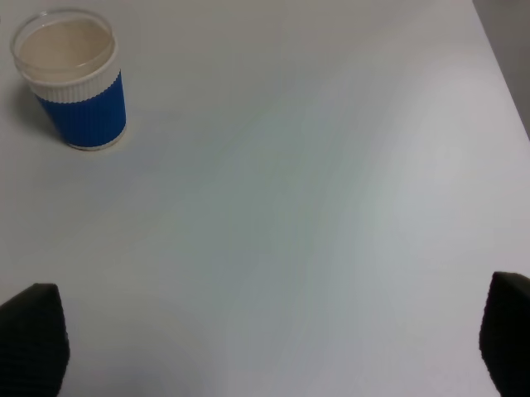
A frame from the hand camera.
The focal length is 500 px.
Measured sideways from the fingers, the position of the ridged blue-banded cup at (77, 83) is 14 cm to the left.
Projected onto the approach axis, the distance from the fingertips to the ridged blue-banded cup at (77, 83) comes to 27 cm.
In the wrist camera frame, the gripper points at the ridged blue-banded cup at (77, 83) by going up.
